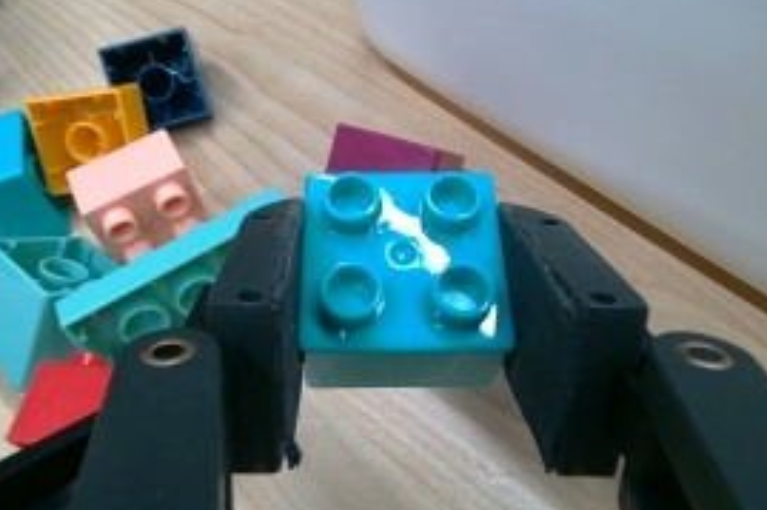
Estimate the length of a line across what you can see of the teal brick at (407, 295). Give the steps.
Actual size ≈ 3.8 cm
Edges: (407, 172), (407, 386)
Apparent size = 386 − 172 = 214 px
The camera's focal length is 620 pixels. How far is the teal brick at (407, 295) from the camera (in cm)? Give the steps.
Depth = focal length × actual size ÷ apparent size = 620 × 3.8 ÷ 214 = 11.0 cm
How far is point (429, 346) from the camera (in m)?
0.095
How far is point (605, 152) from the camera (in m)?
0.163
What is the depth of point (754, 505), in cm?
5.1
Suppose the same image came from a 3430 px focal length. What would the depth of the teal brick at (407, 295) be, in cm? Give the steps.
Depth = focal length × actual size ÷ apparent size = 3430 × 3.8 ÷ 214 = 60.9 cm
